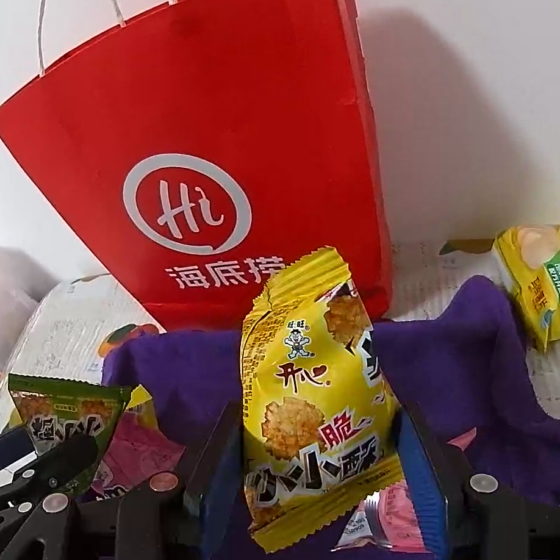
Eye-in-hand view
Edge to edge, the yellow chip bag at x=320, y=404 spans 4.5 cm.
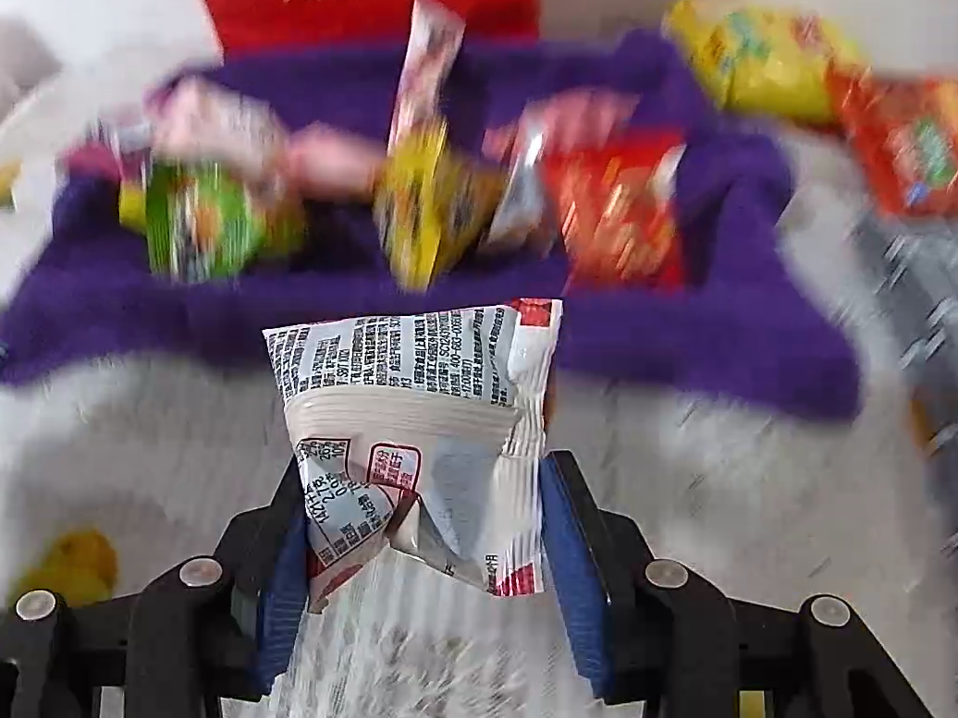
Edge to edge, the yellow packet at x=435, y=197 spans 4.6 cm.
